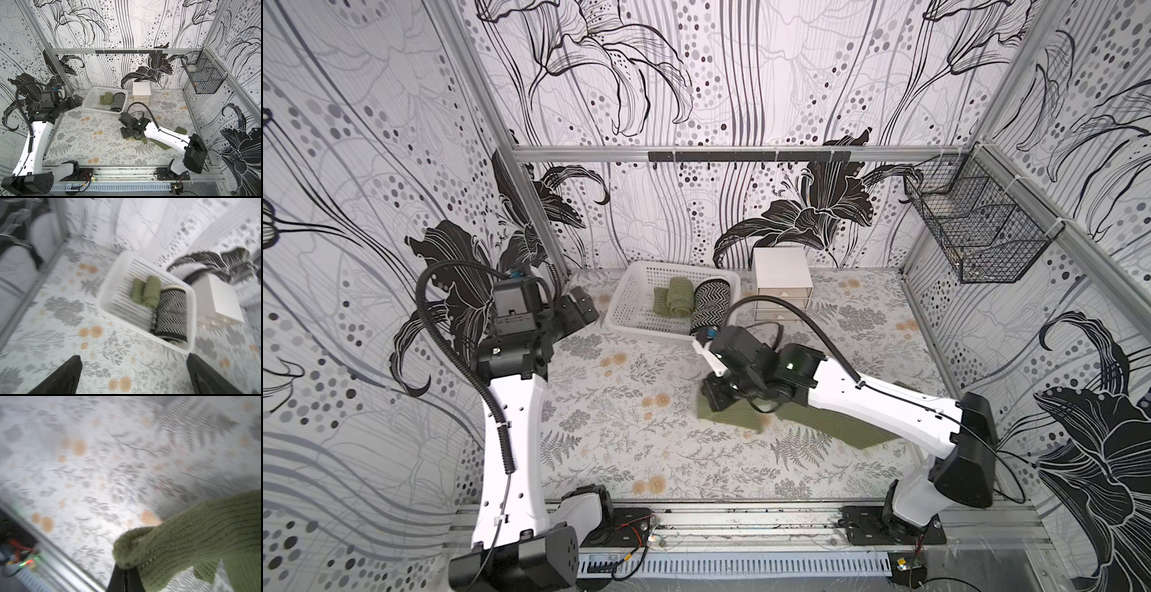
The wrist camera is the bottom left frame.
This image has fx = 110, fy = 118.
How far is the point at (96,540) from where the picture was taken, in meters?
Estimated at 0.255m.

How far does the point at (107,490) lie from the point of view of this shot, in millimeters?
I'd say 251mm.

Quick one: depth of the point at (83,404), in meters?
The camera is 0.263m from the point at (83,404).

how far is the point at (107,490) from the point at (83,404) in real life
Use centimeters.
approx 20.6cm

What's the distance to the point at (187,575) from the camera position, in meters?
Roughly 0.222m from the viewpoint.

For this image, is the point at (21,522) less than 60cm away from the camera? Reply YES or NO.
YES

